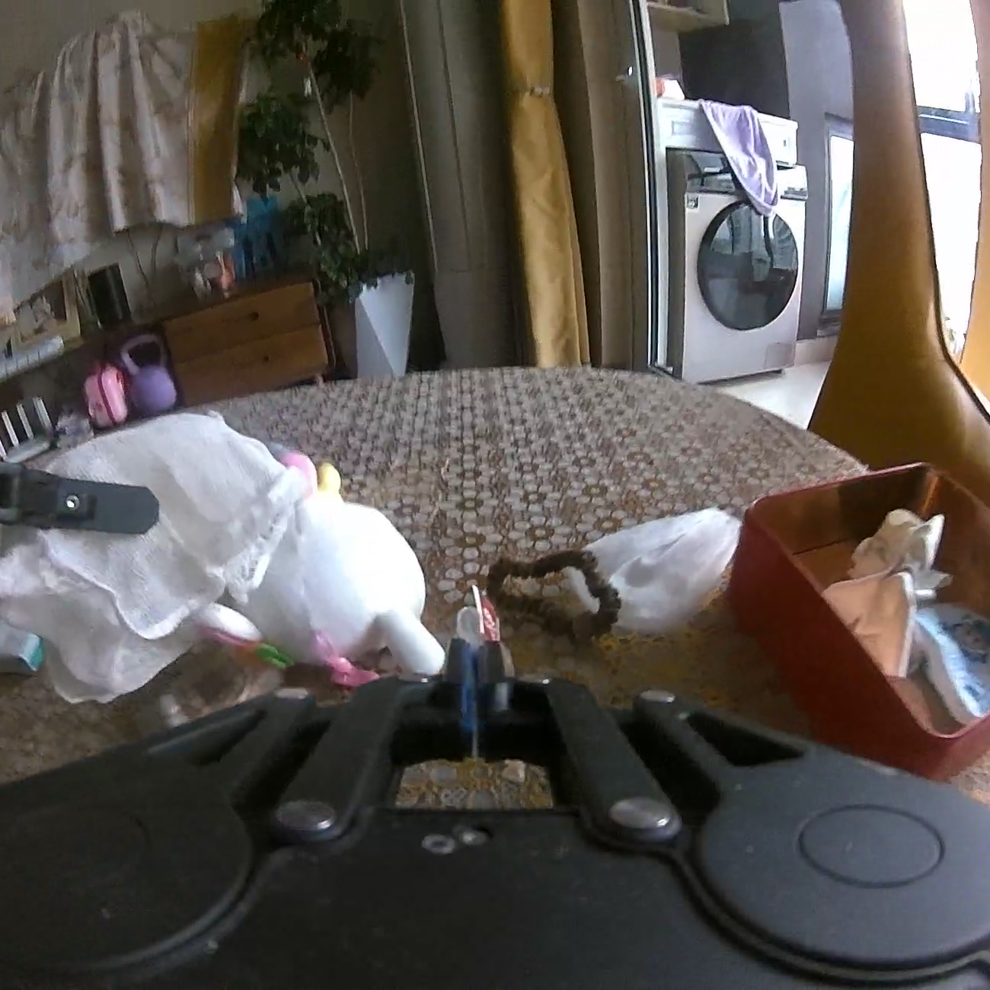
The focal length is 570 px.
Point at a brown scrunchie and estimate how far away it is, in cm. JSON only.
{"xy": [592, 624], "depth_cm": 30.2}
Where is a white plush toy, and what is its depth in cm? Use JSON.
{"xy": [342, 589], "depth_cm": 25.5}
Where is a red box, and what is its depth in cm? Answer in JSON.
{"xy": [908, 730], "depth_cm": 16.5}
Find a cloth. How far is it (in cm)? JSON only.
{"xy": [736, 125], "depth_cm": 134.8}
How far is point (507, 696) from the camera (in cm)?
10.5
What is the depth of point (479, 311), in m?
1.736
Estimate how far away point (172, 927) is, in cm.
3.9
